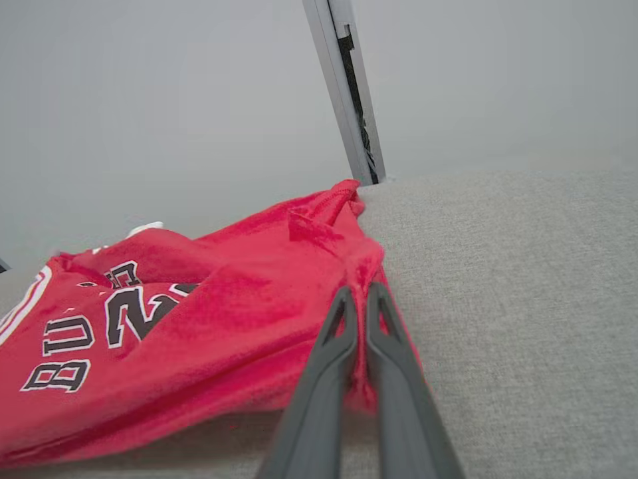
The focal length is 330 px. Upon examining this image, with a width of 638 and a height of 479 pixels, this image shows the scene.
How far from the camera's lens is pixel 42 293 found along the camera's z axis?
328mm

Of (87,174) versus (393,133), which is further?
(87,174)

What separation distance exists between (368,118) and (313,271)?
18.38 inches

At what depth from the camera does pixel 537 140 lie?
553mm

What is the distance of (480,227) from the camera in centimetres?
23.2

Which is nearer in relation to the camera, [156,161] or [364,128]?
[364,128]

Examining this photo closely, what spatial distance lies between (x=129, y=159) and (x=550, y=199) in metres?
0.740

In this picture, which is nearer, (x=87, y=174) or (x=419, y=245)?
(x=419, y=245)

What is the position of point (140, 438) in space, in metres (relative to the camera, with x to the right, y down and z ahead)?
(-0.082, 0.091, 0.152)

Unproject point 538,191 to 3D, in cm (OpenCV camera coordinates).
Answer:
(17.7, -3.9, 25.0)

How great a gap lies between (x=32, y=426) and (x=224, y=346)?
0.333ft

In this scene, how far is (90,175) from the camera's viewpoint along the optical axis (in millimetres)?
748

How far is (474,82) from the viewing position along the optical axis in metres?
0.531

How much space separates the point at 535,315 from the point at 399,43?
0.509 metres

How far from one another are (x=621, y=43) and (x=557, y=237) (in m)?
0.493

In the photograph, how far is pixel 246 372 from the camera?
147mm

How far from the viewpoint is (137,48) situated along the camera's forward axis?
0.595 metres

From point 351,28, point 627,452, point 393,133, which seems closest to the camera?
point 627,452

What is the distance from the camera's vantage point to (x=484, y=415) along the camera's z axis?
127mm

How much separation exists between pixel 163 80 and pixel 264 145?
0.193 metres

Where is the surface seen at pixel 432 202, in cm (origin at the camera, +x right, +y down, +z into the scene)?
(10.2, -3.3, 28.8)

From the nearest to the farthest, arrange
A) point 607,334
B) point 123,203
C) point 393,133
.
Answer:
point 607,334
point 393,133
point 123,203

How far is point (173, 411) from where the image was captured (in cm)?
15.1
